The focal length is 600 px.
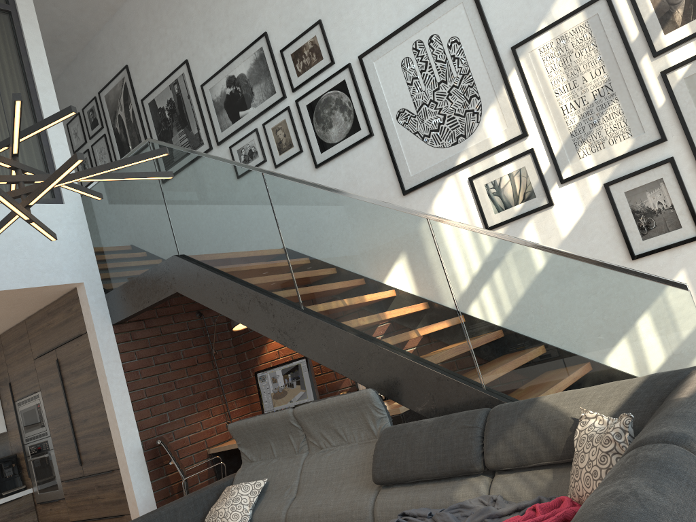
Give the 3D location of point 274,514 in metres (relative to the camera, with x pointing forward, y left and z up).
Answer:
(3.43, 0.42, -1.44)

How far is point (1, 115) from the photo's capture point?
501 centimetres

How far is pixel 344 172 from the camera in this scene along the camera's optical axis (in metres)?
4.99

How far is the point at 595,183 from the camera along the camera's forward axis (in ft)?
12.4

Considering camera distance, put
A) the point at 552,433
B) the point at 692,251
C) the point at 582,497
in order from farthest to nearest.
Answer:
1. the point at 692,251
2. the point at 552,433
3. the point at 582,497

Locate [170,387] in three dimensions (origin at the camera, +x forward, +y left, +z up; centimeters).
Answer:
(532, 156, -112)

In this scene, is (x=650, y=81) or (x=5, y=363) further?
(x=5, y=363)

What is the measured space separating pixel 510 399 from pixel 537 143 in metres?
1.83

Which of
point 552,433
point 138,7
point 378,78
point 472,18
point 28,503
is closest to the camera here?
point 552,433

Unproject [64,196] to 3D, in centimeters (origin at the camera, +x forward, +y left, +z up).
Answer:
(515, 242, 55)

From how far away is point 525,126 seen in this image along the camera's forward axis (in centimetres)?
403

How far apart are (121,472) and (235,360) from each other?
149 cm

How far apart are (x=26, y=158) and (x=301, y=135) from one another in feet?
7.57

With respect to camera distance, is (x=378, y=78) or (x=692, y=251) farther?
(x=378, y=78)

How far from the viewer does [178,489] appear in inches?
199

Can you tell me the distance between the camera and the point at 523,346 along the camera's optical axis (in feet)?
9.64

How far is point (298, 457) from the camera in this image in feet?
12.0

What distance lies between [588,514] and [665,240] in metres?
2.80

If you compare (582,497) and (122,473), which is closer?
(582,497)

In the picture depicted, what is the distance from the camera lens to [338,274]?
11.9ft

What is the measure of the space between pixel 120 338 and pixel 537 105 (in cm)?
378

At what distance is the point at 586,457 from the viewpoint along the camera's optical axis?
7.11 feet

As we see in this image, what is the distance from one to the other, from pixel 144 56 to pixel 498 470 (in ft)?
18.9
